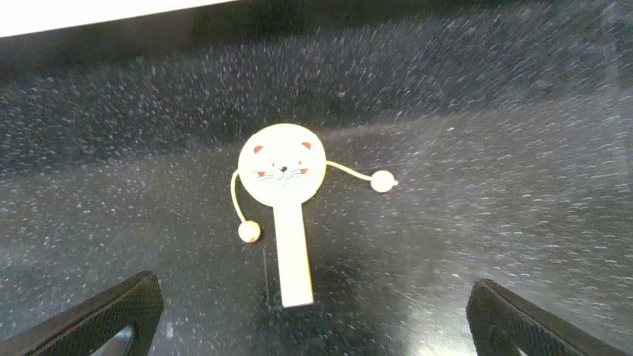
Query: On which side of the small bead @ column 380, row 182 does the gripper appear in the picture, right or left?
A: right
B: left
Result: B
Query: Left or right: which lateral move takes the gripper toward the wooden rattle drum @ column 286, row 215?
A: left
B: right
Result: A
Query: If we drive the gripper forward 40 mm, do the fingertips go past the point where they'd be even with the small bead @ column 380, row 182?
A: No
B: Yes
Result: A
Query: Moving the gripper 40 mm ahead, are its fingertips carried past the wooden rattle drum @ column 286, row 215?
A: Yes
B: No
Result: B
